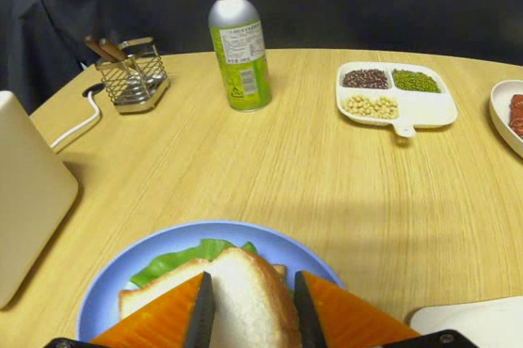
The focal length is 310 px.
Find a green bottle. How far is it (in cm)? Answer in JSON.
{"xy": [239, 51], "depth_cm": 34.3}
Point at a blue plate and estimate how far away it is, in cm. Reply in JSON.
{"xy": [103, 313], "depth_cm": 17.9}
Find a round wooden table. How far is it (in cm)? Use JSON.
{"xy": [356, 196], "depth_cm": 27.0}
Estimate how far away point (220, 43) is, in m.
0.34
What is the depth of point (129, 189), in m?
0.32
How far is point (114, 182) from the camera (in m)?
0.33
